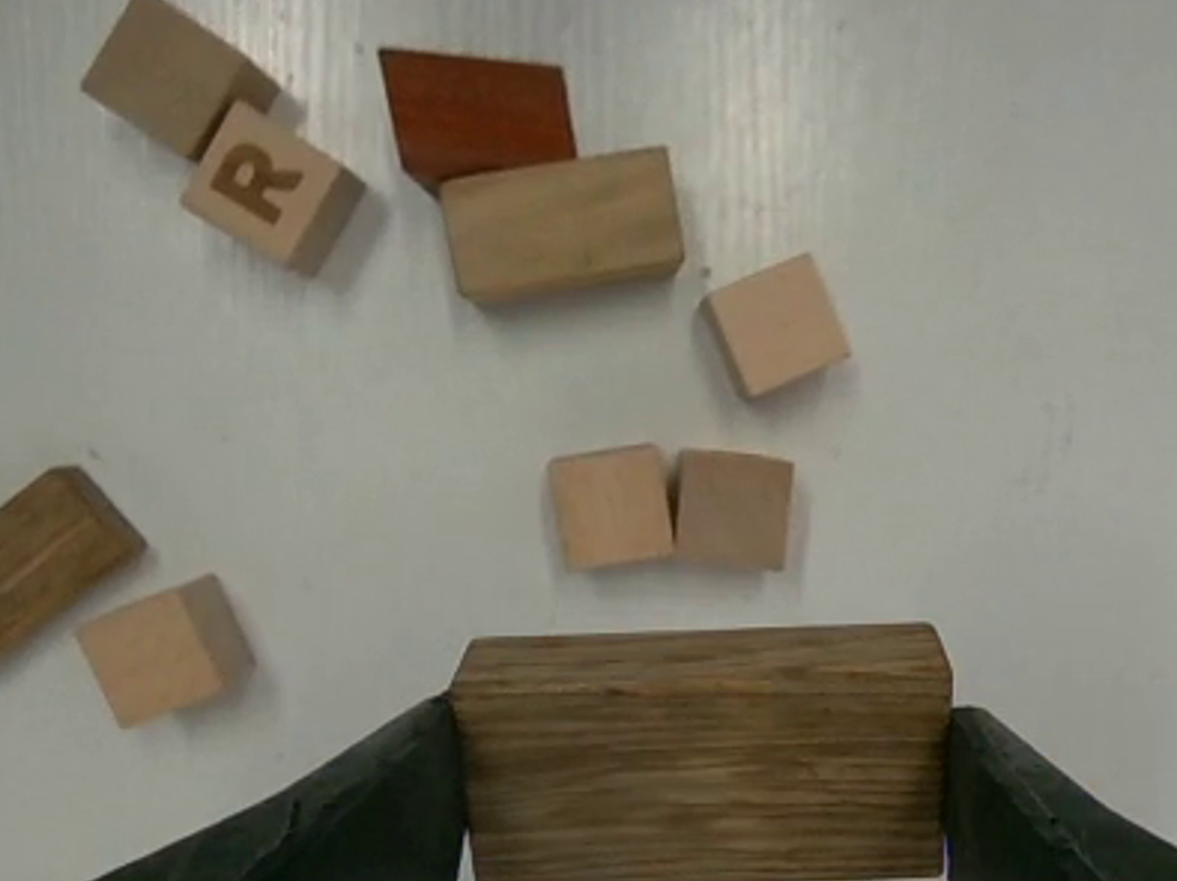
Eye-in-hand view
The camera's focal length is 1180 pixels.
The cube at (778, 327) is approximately 3.0 cm in width.
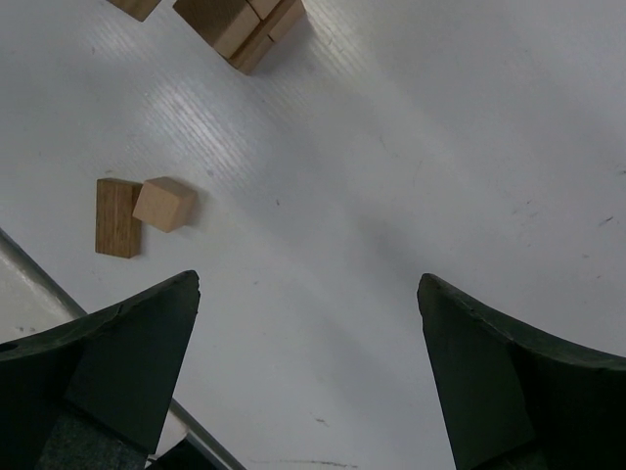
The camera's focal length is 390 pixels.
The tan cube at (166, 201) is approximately 3.8 cm in width.
